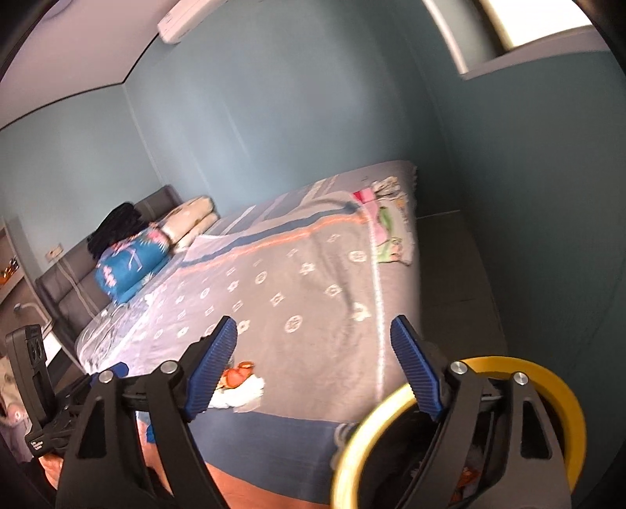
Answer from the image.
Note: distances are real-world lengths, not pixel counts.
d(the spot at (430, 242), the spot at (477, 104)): 1.0 m
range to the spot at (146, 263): 1.4 m
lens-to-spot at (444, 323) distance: 0.9 m
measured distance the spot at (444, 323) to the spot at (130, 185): 2.9 m
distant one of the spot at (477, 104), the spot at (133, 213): The spot at (133, 213)
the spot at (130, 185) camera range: 1.9 m
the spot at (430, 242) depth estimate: 1.4 m
